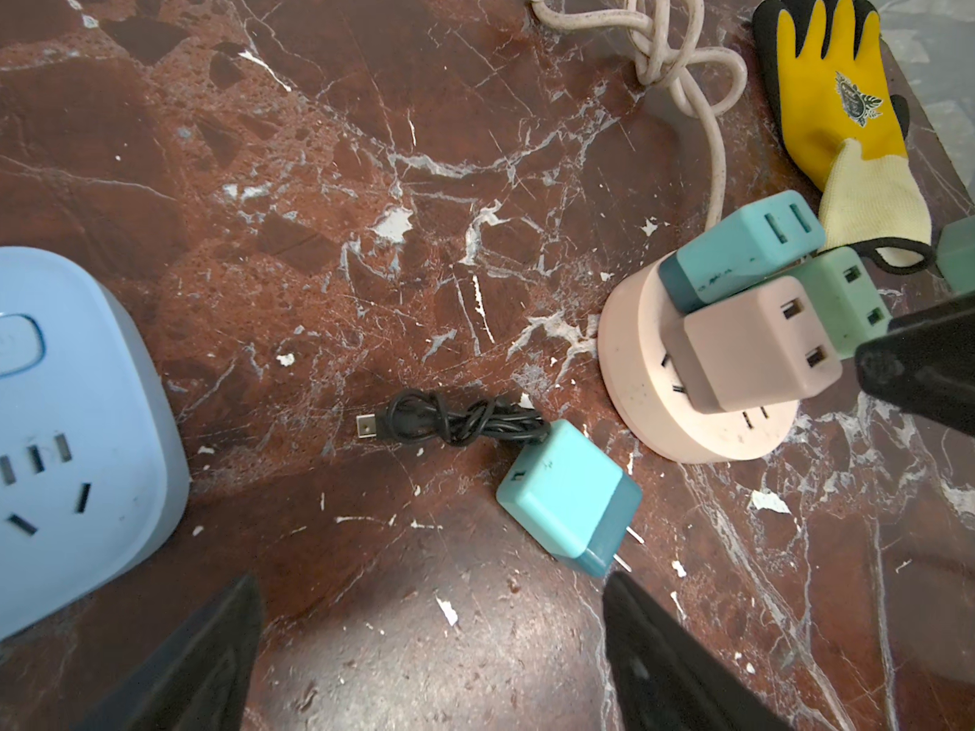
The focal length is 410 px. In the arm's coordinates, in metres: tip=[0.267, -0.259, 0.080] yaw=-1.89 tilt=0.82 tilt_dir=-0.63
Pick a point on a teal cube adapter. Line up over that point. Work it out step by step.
Teal cube adapter: pixel (566, 493)
Where the gripper would land: (375, 557)
Gap right in the image ≈ 0.070 m
Gap up in the image ≈ 0.022 m
Image right, in the arm's axes = (cos(yaw), sin(yaw)) = (cos(-1.89), sin(-1.89)) = (-0.314, -0.949)
Image up, in the arm's axes = (-sin(yaw), cos(yaw)) = (0.949, -0.314)
Move = gap right × image right + gap up × image up = 0.070 × (-0.314, -0.949) + 0.022 × (0.949, -0.314) = (-0.001, -0.073) m
Goal = tip + move = (0.267, -0.259) + (-0.001, -0.073) = (0.266, -0.332) m
Distance to move = √((-0.001)² + (-0.073)²) = 0.073 m
Lined up already (within 0.02 m)? 0.073 ≥ 0.02, so no
